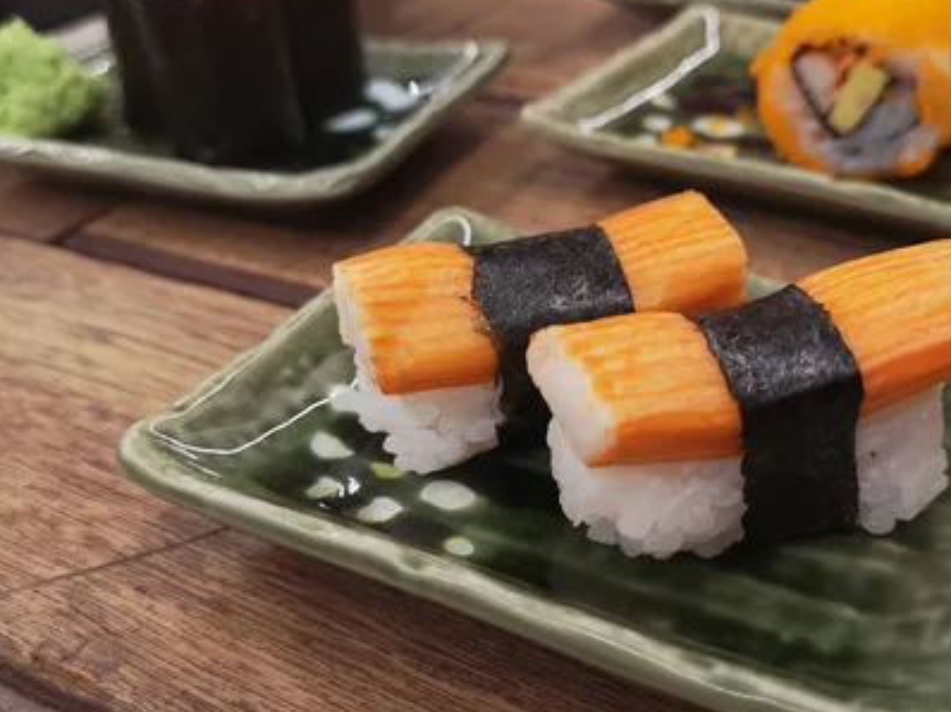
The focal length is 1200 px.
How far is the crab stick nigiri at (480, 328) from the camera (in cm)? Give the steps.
Opposite edges: (341, 339), (747, 258)
True span ≈ 7.0 cm
Span in pixels = √((747 − 341)² + (339 − 258)²) = 414 px
Depth = focal length × true span ÷ span in pixels = 1200 × 7.0 ÷ 414 = 20.3 cm
